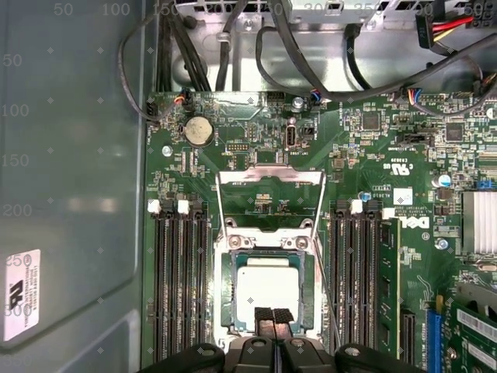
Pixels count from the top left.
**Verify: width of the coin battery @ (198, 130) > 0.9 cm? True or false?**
true

